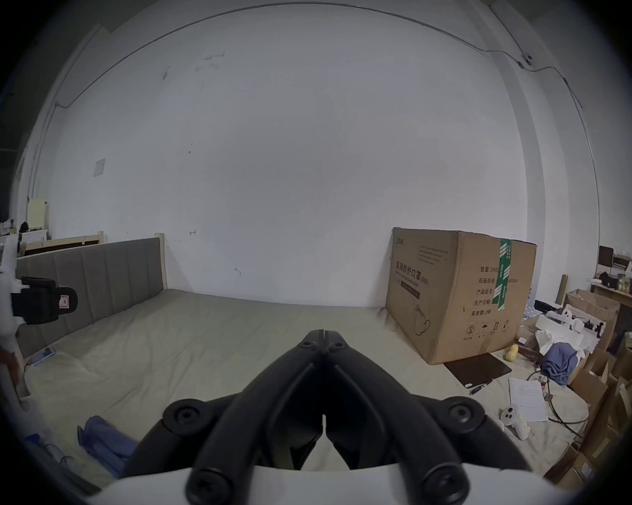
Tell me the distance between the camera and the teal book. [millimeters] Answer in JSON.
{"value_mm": null}
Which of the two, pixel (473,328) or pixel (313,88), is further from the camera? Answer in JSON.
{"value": "pixel (313,88)"}
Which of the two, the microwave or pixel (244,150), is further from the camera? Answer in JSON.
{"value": null}
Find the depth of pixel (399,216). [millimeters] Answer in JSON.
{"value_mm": 1126}
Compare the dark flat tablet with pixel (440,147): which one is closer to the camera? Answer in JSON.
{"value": "dark flat tablet"}
